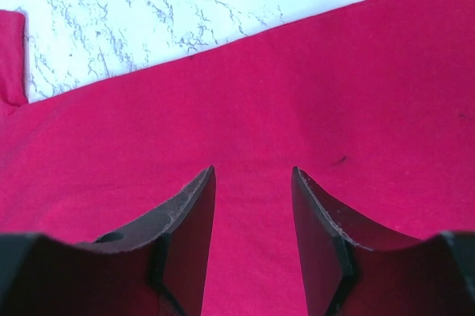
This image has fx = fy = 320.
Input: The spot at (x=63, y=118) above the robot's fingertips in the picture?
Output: Yes
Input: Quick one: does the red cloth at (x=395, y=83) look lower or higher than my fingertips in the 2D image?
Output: Higher
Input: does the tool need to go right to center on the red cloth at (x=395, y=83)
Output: Yes
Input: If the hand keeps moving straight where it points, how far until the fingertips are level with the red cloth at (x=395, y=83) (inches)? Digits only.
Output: 2.9
